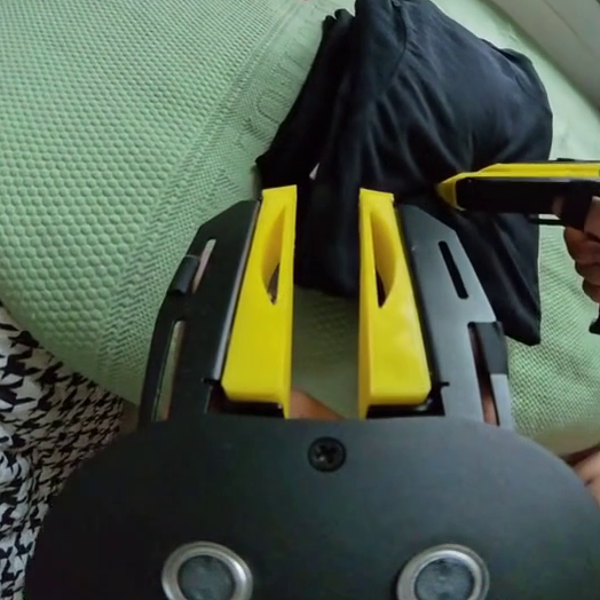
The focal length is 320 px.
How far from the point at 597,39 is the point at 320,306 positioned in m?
2.033

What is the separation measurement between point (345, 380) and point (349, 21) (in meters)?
0.426

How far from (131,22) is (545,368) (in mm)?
658

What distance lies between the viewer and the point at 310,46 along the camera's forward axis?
315mm

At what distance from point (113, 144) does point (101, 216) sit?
0.198 ft

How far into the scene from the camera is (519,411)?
0.339m

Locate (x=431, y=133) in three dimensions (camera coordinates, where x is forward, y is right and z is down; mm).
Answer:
(224, 108, -133)

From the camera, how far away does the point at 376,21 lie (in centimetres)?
24.0

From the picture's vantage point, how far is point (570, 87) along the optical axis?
0.928 meters

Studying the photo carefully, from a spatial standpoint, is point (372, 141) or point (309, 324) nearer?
point (372, 141)

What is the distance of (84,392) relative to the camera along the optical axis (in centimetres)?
29.9

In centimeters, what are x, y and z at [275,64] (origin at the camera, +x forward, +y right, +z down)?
(28.7, -3.3, -25.1)

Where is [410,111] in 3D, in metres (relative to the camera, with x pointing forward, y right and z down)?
(0.219, 0.089, -0.150)

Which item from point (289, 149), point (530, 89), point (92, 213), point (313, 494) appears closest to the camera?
point (313, 494)

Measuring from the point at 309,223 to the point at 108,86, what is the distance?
21.4cm

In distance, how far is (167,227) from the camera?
0.218 metres

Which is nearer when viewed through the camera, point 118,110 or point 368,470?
point 368,470

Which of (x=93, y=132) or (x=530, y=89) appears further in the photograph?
(x=530, y=89)

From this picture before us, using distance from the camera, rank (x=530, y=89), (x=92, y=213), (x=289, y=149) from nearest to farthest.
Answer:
(x=92, y=213)
(x=289, y=149)
(x=530, y=89)

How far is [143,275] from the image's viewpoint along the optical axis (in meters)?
0.207

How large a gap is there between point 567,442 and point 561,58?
1.820 m

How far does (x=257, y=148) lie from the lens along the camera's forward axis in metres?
0.264

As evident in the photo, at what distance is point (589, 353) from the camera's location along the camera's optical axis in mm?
406
